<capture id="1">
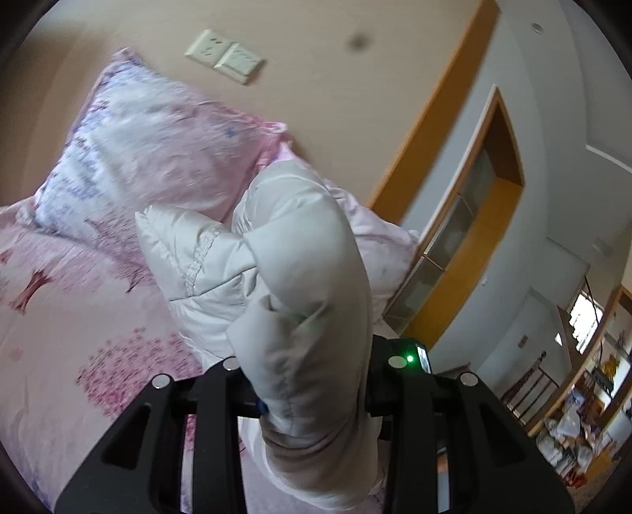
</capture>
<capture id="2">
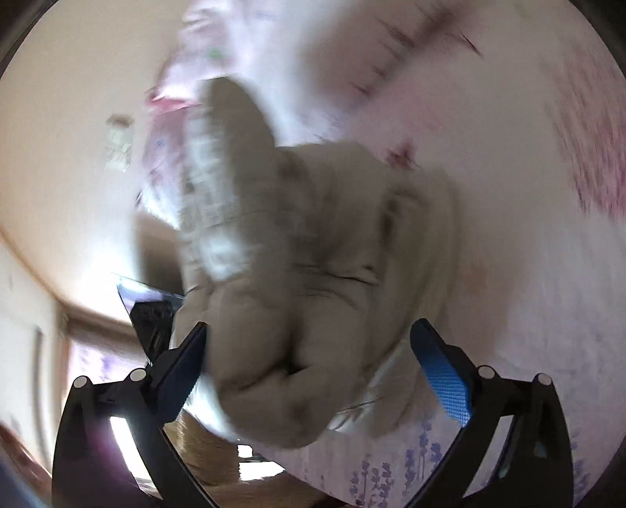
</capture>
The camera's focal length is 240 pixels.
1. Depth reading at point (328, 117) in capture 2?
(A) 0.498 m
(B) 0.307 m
B
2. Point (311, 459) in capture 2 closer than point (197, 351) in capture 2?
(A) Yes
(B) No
B
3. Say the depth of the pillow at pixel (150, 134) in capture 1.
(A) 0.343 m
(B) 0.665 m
A
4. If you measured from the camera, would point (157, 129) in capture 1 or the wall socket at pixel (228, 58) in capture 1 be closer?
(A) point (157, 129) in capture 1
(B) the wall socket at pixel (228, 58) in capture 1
A
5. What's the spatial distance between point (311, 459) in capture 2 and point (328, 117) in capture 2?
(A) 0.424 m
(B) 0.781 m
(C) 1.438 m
A
